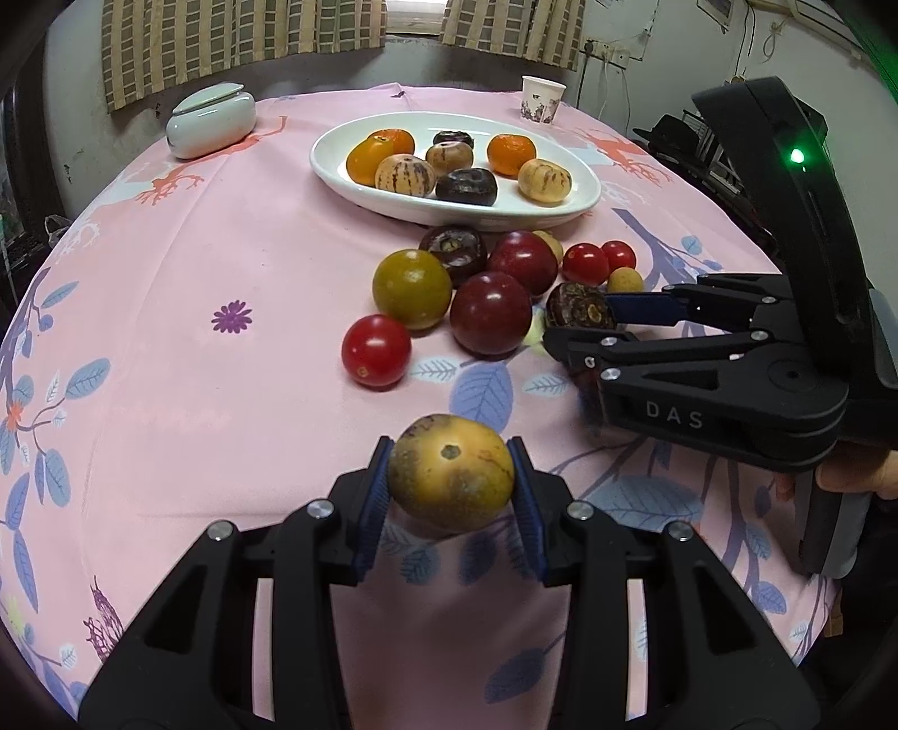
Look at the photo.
**Question:** Before I do anything, I need to know how wide the yellow-brown striped melon is.
(A) 39 mm (B) 18 mm (C) 4 mm (D) 9 mm
**Answer:** (A)

**Question:** Judging from the image, how far is the white lidded ceramic jar near (211, 121) from the white oval plate near (578, 188)?
(A) 733 mm (B) 1200 mm (C) 448 mm (D) 274 mm
**Answer:** (C)

**Question:** In terms of depth, which comes first from the camera: the white oval plate or the paper cup?
(A) the paper cup (B) the white oval plate
**Answer:** (B)

**Question:** In this picture, how far from the camera is the white lidded ceramic jar?
(A) 136 mm (B) 65 mm (C) 283 mm
**Answer:** (C)

